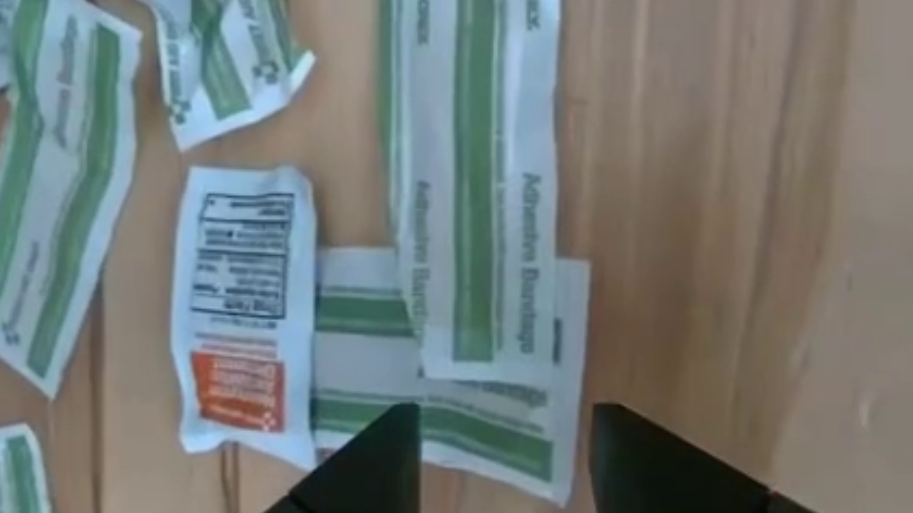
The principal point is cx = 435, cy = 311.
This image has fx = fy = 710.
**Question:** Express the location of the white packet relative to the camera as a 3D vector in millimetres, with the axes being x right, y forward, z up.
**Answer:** -41, 142, 0

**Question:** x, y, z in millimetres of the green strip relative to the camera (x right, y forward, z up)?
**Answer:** 5, 124, 26

